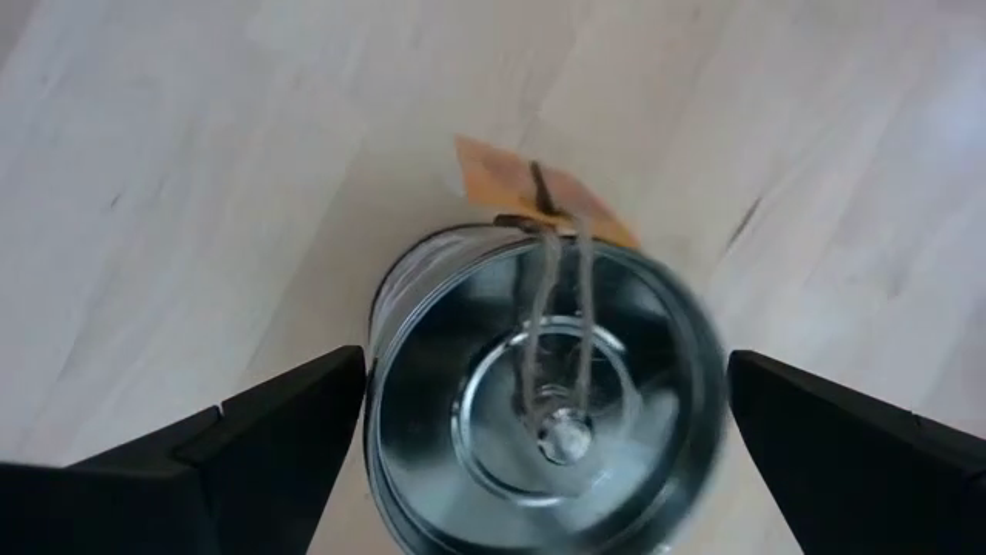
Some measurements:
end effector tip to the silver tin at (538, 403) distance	8 mm
